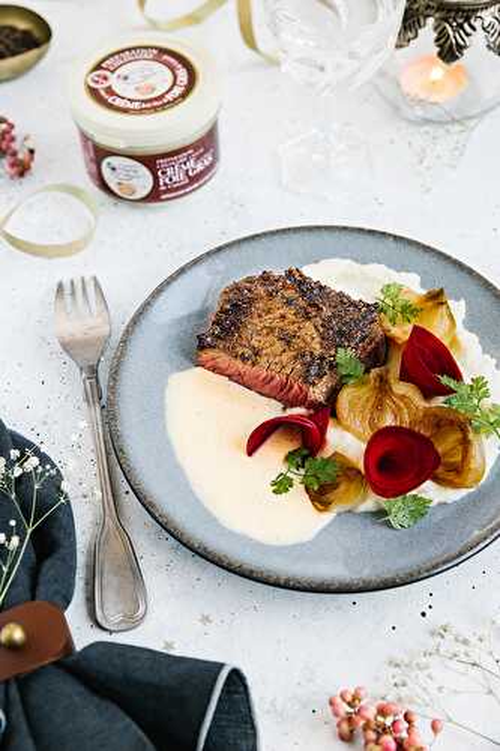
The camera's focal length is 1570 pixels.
Is the lit candle farther from the camera than the sliced beetroot seen at <298, 421>, or is it the other way around?
lit candle
Give me the depth of the jar lid. I need it in cm. No need to be exact.
91
Give me the range from the camera to the caramelized onion seen at <377, 403>. I need it in cm. No need to be exact.
79
Compute the norm of the vector from the sliced beetroot seen at <298, 421> to the jar lid seen at <144, 92>. I need it in cm. No need to be exact.
24
